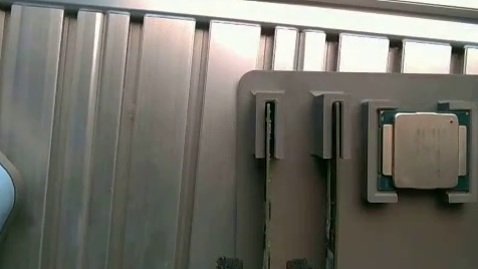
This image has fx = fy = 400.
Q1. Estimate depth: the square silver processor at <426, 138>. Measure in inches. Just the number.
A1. 9

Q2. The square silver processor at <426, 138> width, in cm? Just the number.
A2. 4

